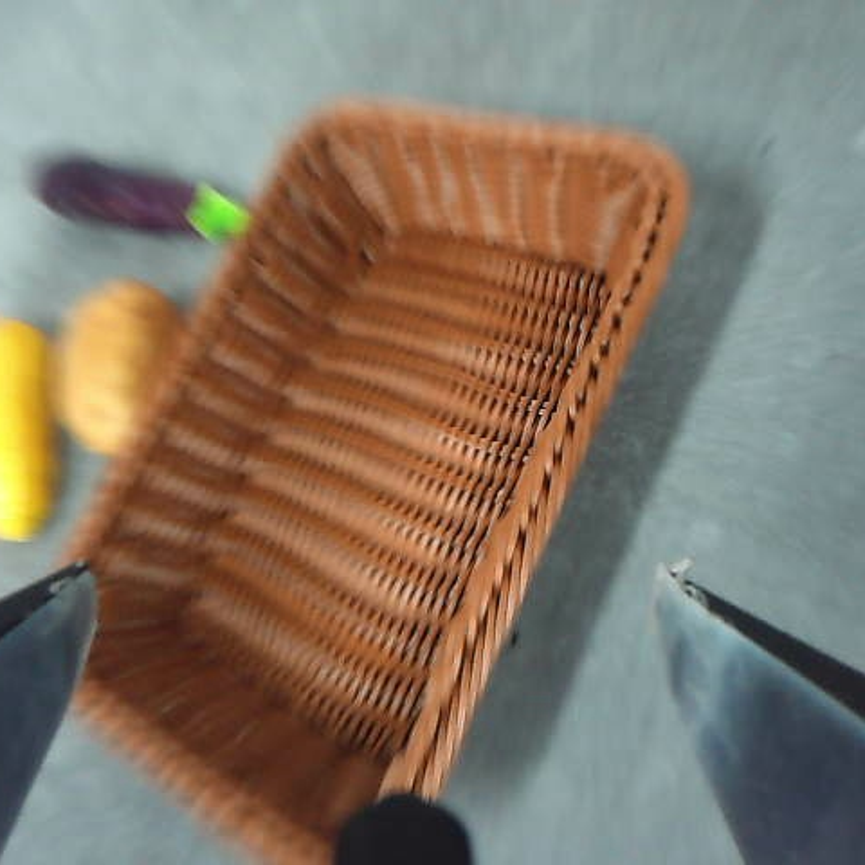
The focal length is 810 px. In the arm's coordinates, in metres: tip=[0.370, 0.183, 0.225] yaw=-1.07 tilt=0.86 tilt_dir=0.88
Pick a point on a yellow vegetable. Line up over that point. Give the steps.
Yellow vegetable: pixel (4, 359)
Going straight down, the gripper lands at: (599, 701)
Error right in the picture ~ -0.304 m
Error up in the picture ~ 0.186 m
Picture right, in the arm's axes = (cos(yaw), sin(yaw)) = (cos(-1.07), sin(-1.07)) = (0.480, -0.877)
Picture up, in the arm's axes = (-sin(yaw), cos(yaw)) = (0.877, 0.480)
Move = error right * picture right + error up * picture up = -0.304 * (0.480, -0.877) + 0.186 * (0.877, 0.480) = (0.017, 0.356) m
Goal = tip + move = (0.370, 0.183) + (0.017, 0.356) = (0.387, 0.539) m
Length of the move = sqrt(0.017**2 + 0.356**2) = 0.356 m
Lined up already (within 0.02 m)? 0.356 >= 0.02, so no
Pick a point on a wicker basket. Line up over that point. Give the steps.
Wicker basket: pixel (312, 539)
Going straight down, the gripper lands at: (599, 701)
Error right in the picture ~ -0.123 m
Error up in the picture ~ 0.073 m
Picture right, in the arm's axes = (cos(yaw), sin(yaw)) = (cos(-1.07), sin(-1.07)) = (0.480, -0.877)
Picture up, in the arm's axes = (-sin(yaw), cos(yaw)) = (0.877, 0.480)
Move = error right * picture right + error up * picture up = -0.123 * (0.480, -0.877) + 0.073 * (0.877, 0.480) = (0.005, 0.143) m
Goal = tip + move = (0.370, 0.183) + (0.005, 0.143) = (0.375, 0.326) m
Length of the move = sqrt(0.005**2 + 0.143**2) = 0.143 m
Lined up already (within 0.02 m)? 0.143 >= 0.02, so no
